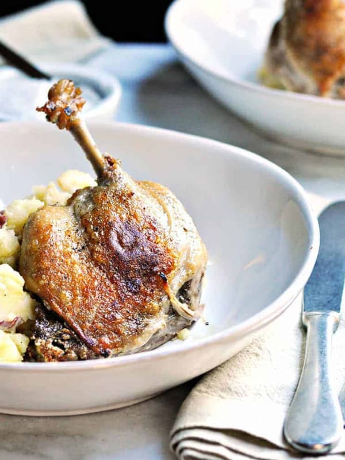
Prompt: What's the camera depth reading for the duck drumstick bone?
Response: roughly 63.6 centimeters

Prompt: Range to the potato chunk at pixel column 75, row 180?
Response: roughly 66.8 centimeters

Prompt: Length of the straight line joining the browned meat at pixel column 111, row 255 and the potato chunk at pixel column 75, row 180?
Response: roughly 10.3 centimeters

Prompt: How far into the scene is the browned meat at pixel column 111, row 255, counting from the camera?
Response: roughly 57.9 centimeters

